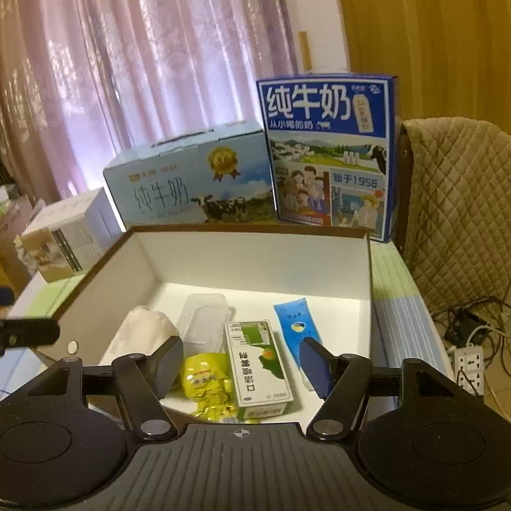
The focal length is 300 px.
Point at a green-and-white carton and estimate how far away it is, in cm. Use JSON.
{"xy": [260, 380], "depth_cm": 28.0}
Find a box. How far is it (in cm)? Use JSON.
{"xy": [212, 176], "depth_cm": 45.2}
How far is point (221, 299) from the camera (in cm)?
43.5
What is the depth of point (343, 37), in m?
0.381
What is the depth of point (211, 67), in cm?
107.9
